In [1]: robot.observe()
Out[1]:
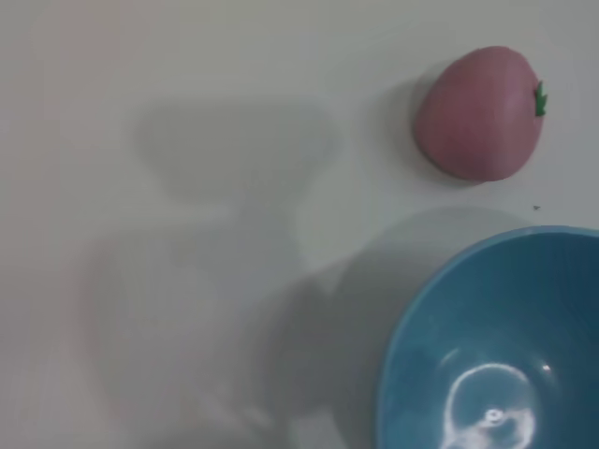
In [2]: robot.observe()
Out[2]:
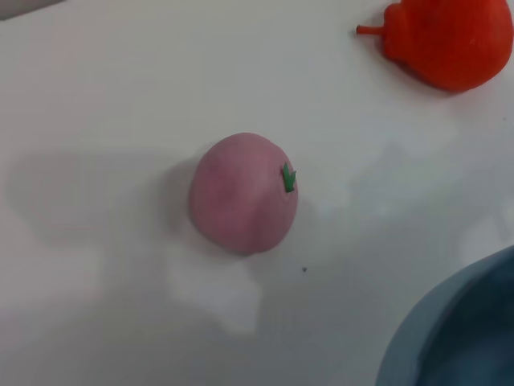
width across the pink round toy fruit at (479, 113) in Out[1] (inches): 2.3
